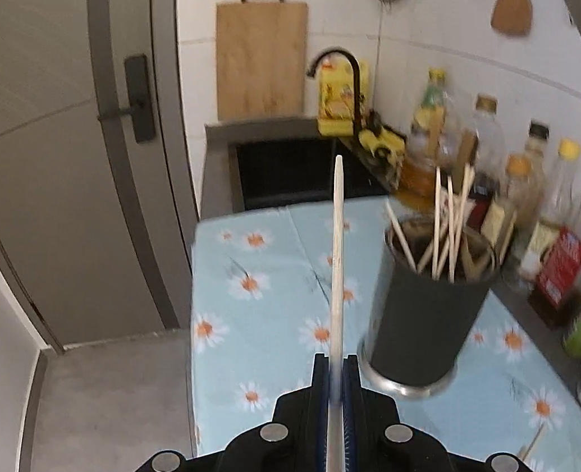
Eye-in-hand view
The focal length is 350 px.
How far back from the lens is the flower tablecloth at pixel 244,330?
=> 41.1 centimeters
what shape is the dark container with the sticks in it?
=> Roughly cylindrical, open at the top
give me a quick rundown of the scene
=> It's a kitchen seen from a gripper that is holding a thin wooden stick upright. A light blue floral cloth covers the surface below, with a dark container of sticks on it and various bottles along the right. A sink is at the back and a grey door with a dark handle is on the left.
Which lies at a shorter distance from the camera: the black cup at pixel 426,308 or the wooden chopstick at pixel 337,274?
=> the wooden chopstick
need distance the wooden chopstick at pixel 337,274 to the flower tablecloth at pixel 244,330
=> 29.0 centimeters
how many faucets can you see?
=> There is one faucet, a dark curved one.
